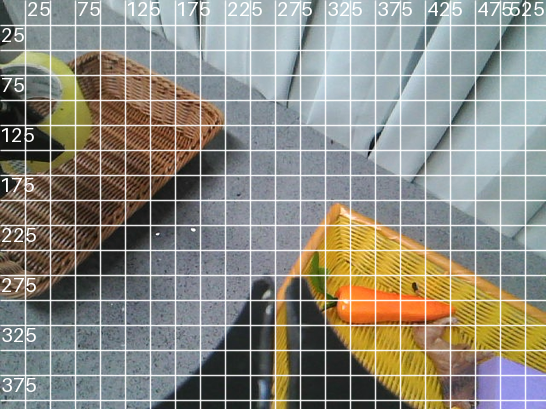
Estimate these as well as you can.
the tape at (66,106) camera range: 0.377 m
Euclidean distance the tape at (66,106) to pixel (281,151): 0.331 m
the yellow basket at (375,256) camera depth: 0.510 m
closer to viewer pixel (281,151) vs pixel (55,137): pixel (55,137)
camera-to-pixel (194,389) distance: 0.066 m
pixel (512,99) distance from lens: 0.494 m
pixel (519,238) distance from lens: 0.609 m
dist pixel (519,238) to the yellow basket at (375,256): 0.251 m
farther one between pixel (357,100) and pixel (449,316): pixel (357,100)
